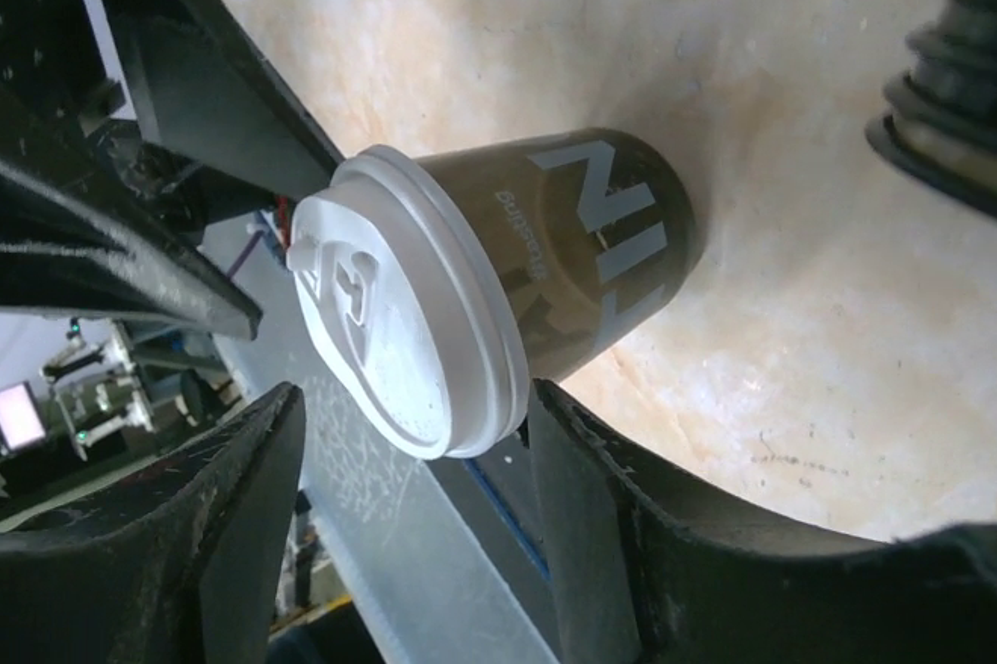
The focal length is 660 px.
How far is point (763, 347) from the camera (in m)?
0.200
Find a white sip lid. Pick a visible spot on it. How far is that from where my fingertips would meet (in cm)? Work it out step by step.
Where the fingertips would meet: at (415, 396), depth ≈ 14.9 cm
White sip lid: at (403, 301), depth ≈ 15.0 cm
Forward = object depth − fingertip depth = 15.0 − 14.9 = 0.1 cm
Right of the fingertips ≈ -0.3 cm
Down from the fingertips ≈ -2.1 cm
Straight-line distance = √(forward² + right² + down²) = √(0.1² + (-0.3)² + (-2.1)²) = 2.1 cm
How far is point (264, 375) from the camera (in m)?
0.787
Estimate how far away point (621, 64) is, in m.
0.207
